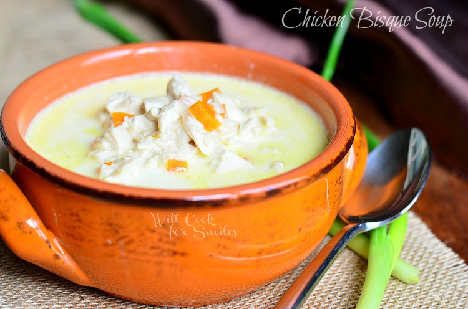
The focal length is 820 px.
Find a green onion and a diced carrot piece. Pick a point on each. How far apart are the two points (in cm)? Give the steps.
Green onion: at (363, 251), depth: about 34.8 cm
Diced carrot piece: at (204, 115), depth: about 32.3 cm
Difference across the image: about 8.7 cm
Depth difference = 34.8 - 32.3 = 2.5 cm
Total distance = sqrt(difference across the image^2 + depth difference^2) = sqrt(8.7^2 + 2.5^2) = 9.1 cm
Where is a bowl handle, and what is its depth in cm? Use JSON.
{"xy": [354, 162], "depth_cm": 34.4}
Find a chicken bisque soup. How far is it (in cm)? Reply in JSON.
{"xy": [178, 130], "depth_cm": 31.7}
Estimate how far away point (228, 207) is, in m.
0.28
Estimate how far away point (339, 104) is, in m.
0.34
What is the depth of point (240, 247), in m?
0.29
